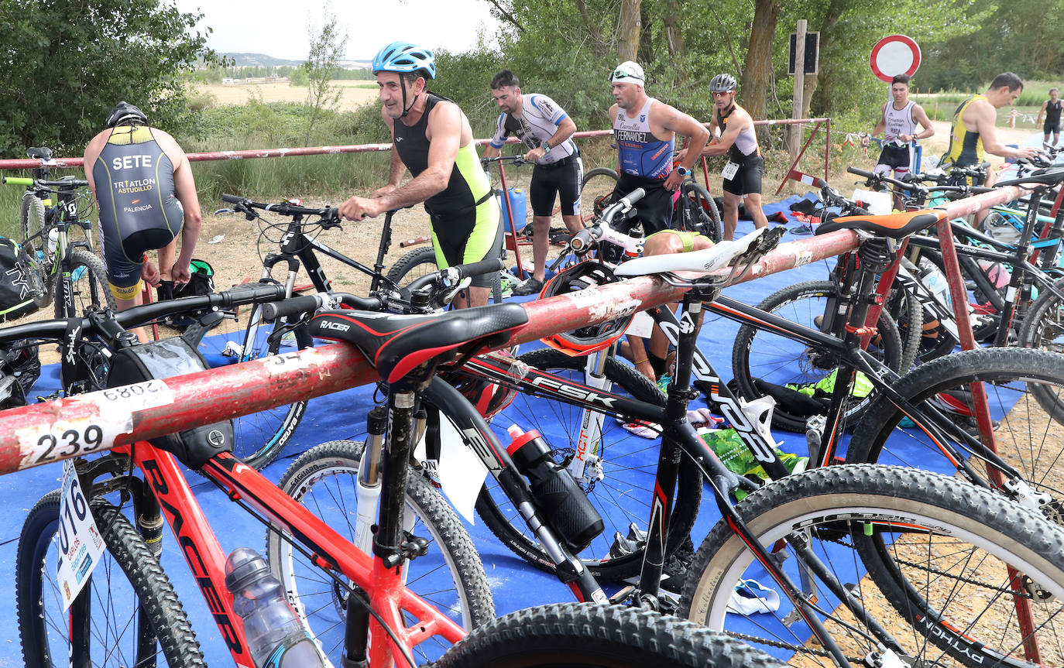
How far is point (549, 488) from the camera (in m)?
1.80
